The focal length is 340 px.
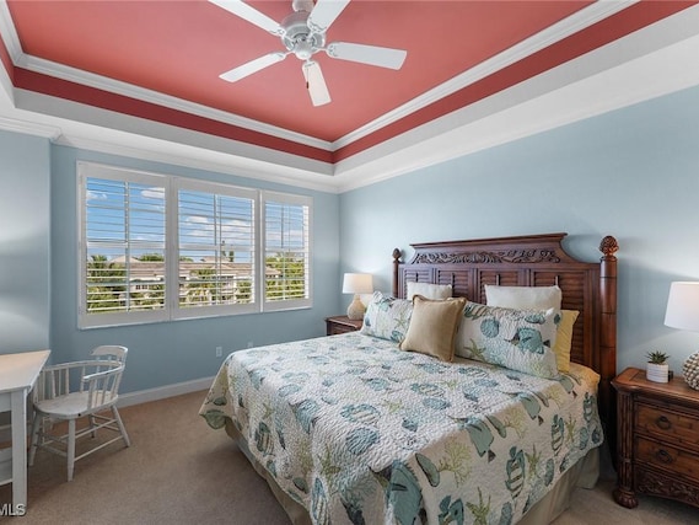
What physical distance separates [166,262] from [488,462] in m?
3.28

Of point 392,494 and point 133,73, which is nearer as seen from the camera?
point 392,494

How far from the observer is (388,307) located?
3008 mm

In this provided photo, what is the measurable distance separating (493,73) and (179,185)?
3.06 m

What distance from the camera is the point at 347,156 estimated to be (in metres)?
3.97

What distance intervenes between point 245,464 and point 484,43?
10.9ft

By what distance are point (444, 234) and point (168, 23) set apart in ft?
9.15

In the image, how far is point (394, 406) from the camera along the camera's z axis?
5.38ft

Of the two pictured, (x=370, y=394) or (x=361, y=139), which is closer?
(x=370, y=394)

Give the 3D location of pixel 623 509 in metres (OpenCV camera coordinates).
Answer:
(1.54, 1.39, 1.97)

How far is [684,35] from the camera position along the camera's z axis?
5.84 feet

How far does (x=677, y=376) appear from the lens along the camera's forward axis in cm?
212

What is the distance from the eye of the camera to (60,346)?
2.88 meters

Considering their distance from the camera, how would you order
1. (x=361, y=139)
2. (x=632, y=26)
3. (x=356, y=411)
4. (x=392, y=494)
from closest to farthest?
(x=392, y=494) → (x=356, y=411) → (x=632, y=26) → (x=361, y=139)

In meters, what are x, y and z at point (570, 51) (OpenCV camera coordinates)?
(1.37, -1.32, 2.16)

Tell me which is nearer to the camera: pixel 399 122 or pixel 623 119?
pixel 623 119

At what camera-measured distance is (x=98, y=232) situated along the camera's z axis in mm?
3036

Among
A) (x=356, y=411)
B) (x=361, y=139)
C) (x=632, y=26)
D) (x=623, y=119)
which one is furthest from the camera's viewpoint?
(x=361, y=139)

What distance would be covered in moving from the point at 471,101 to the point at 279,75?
4.99ft

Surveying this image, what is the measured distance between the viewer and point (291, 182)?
4289 mm

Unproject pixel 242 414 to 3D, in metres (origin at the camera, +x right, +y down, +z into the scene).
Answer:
(-0.70, 1.00, 2.16)

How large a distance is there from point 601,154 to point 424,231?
5.24ft

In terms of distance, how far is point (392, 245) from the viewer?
4013mm
